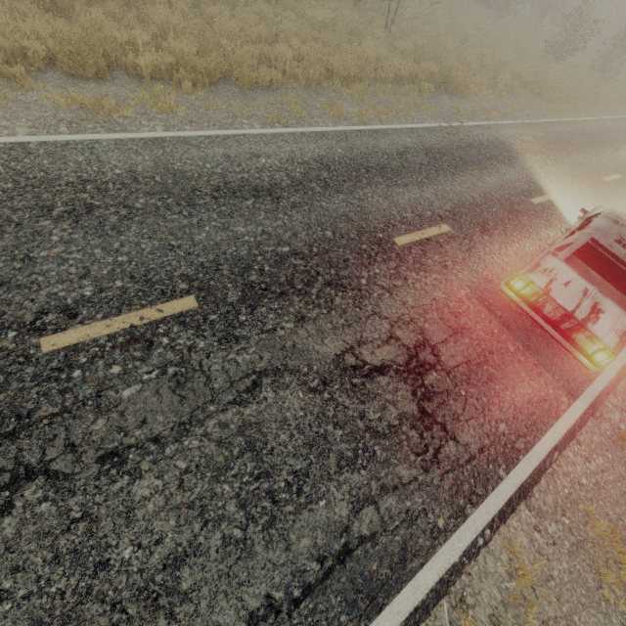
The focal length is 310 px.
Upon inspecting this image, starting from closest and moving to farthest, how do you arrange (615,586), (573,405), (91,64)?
(615,586)
(573,405)
(91,64)

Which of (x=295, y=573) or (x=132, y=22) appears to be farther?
(x=132, y=22)

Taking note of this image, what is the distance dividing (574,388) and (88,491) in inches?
250

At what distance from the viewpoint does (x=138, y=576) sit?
2398 millimetres

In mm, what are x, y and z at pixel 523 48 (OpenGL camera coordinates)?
(12543, 15744, -18625)

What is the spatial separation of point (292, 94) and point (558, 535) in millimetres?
10044

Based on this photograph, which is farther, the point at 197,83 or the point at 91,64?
the point at 197,83

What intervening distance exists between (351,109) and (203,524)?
974cm

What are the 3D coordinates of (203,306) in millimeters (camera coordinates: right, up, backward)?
(-1306, 76, -3748)

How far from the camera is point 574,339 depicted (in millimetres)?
4395

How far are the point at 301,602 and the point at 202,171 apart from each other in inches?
223

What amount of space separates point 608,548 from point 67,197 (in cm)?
813

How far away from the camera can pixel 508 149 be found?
955 centimetres

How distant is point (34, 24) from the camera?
224 inches

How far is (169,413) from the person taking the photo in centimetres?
304

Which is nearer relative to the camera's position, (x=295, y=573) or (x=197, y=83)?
(x=295, y=573)

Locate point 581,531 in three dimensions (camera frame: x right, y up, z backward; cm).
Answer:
(327, -266, -381)

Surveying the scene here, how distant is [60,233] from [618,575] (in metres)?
7.75

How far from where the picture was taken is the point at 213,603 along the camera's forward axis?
8.03ft

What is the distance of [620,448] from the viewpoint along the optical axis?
4.68m

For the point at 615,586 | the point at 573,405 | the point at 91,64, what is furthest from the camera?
the point at 91,64

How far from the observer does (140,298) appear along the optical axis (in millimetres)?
3584

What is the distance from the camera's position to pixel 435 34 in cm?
1515
